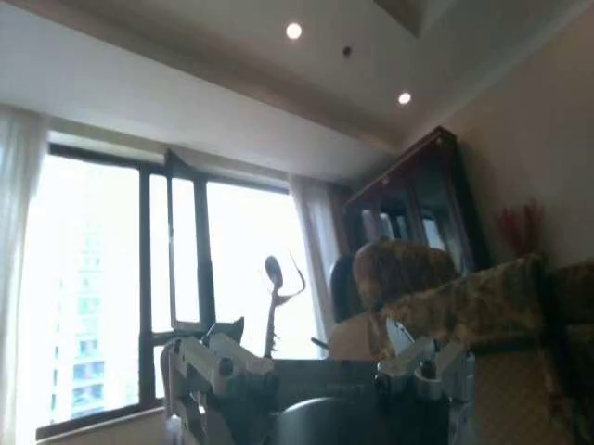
In camera coordinates, the patterned sofa at (445, 298) has a depth of 116 centimeters.
Along the camera's viewing axis, the surface at (32, 127) is 249 centimeters out.
For the surface at (310, 44) versus the surface at (275, 200), closer to the camera is the surface at (310, 44).
